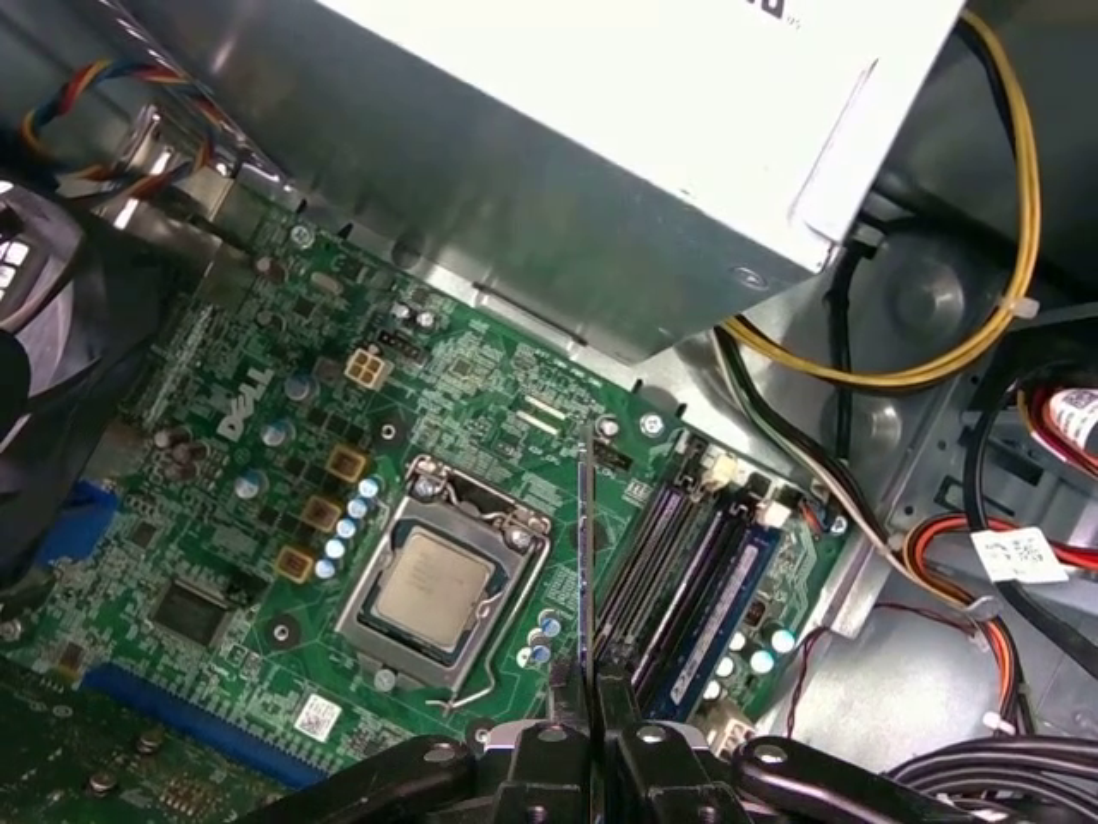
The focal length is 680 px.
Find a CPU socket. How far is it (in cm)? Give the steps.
Location: (443, 574)
Edge pixels: (396, 682), (490, 487)
Size in the image = √((490 - 396)² + (682 - 487)²) = 216 px
Real size ≈ 7.1 cm
Distance from the camera = focal length · real size / size in the image = 680 · 7.1 / 216 = 22.4 cm
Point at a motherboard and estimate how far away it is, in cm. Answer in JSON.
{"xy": [330, 574], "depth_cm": 21.7}
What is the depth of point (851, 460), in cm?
24.4
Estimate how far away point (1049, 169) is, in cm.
18.6
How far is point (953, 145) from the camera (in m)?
0.20
